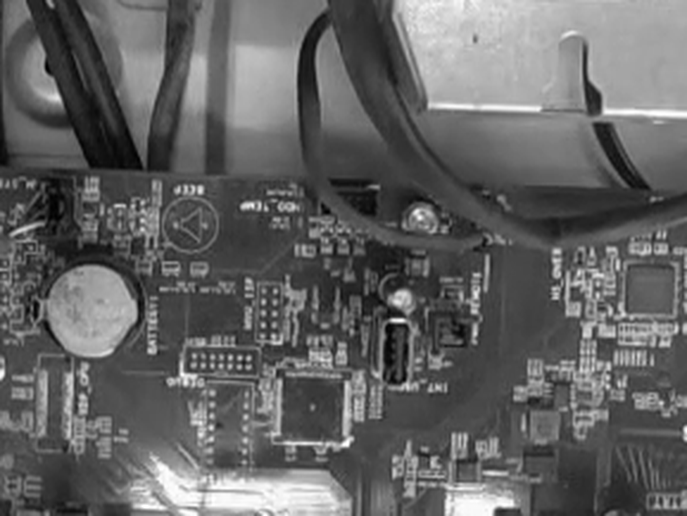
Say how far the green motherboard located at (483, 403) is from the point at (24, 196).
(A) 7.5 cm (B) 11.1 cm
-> B
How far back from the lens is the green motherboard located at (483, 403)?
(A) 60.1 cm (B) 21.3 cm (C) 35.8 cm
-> B
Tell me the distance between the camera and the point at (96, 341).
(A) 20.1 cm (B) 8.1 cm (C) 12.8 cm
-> A
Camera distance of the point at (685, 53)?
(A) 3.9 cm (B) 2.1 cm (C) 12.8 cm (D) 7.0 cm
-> C
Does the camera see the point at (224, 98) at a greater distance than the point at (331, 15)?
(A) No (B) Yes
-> B
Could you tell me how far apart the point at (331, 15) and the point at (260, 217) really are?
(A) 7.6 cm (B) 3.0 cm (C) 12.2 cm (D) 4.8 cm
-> A
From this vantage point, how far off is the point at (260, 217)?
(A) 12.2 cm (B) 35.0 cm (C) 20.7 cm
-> C
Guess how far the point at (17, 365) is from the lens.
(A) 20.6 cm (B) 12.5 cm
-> A
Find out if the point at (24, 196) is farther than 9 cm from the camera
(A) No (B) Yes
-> B
